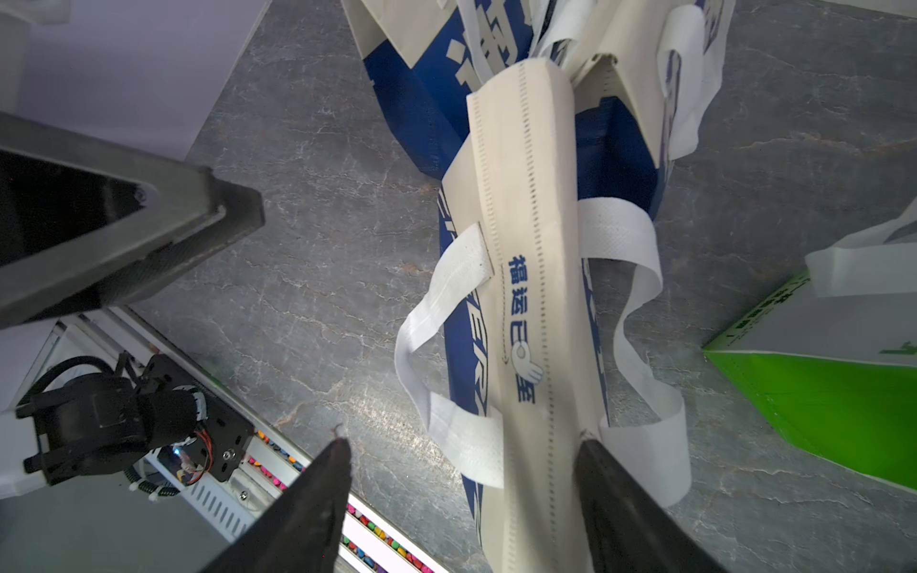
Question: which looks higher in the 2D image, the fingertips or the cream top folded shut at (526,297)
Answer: the cream top folded shut at (526,297)

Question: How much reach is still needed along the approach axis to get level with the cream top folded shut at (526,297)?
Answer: roughly 3.6 centimetres

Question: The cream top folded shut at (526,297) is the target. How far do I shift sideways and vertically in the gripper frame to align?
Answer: 2.2 centimetres to the right; 3.1 centimetres up

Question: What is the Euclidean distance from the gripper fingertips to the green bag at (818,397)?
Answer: roughly 26.7 centimetres

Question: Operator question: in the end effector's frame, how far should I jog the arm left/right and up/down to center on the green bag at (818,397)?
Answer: 23.7 centimetres to the right; 7.4 centimetres down

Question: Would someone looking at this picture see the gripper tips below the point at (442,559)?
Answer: no

